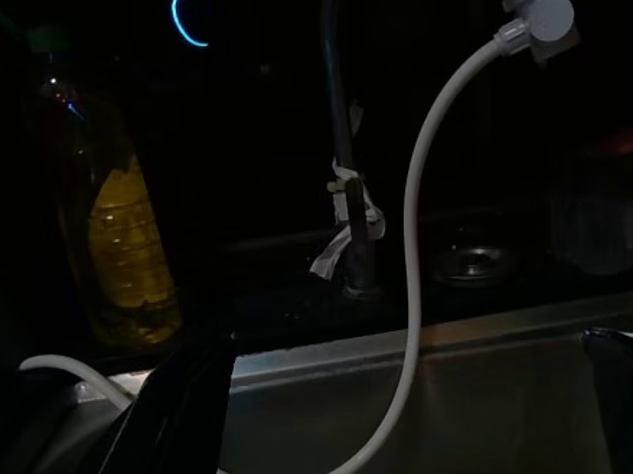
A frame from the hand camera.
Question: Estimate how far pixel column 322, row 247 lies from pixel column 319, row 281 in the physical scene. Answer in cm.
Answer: About 3.3 centimeters apart.

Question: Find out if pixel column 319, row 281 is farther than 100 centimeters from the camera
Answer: No

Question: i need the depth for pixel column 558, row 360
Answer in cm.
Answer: Somewhere near 45.0 centimeters.

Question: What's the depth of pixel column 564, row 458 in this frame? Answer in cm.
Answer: I'd estimate 46.5 centimeters.

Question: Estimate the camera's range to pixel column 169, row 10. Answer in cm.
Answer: Its depth is about 49.3 centimeters.

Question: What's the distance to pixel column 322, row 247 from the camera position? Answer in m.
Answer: Looks like 0.547 meters.

